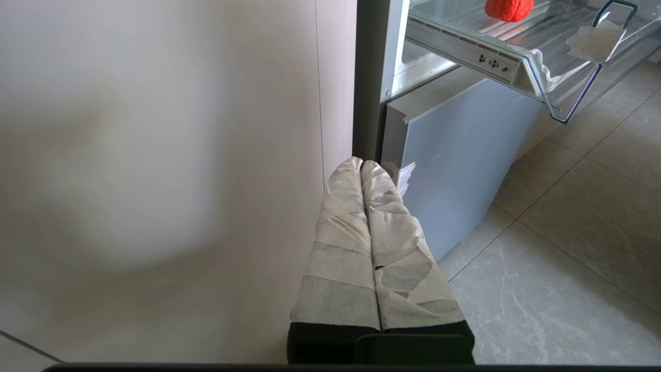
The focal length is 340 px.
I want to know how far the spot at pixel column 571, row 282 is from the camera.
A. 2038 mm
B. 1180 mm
B
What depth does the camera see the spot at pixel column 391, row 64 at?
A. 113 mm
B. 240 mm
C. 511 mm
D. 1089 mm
C
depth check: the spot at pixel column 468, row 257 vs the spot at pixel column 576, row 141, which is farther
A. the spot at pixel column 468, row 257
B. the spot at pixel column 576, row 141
B
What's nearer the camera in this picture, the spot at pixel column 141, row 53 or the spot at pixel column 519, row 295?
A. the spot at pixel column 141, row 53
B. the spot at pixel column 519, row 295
A
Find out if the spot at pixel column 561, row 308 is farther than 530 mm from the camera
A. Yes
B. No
A
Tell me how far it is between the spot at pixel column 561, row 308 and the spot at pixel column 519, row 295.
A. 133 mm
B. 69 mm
A
